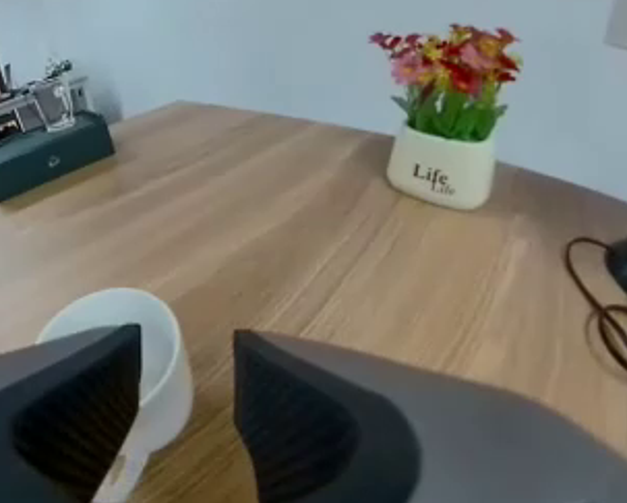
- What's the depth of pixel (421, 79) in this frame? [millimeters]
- Its depth is about 282 millimeters.
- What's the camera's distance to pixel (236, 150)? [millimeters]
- Estimated at 496 millimeters.
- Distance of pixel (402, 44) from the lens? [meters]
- 0.342 meters from the camera.
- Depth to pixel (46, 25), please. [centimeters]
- About 174.7 centimeters.
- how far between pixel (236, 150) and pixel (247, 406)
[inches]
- Around 18.0 inches, point to point.
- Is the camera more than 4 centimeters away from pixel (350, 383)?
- yes
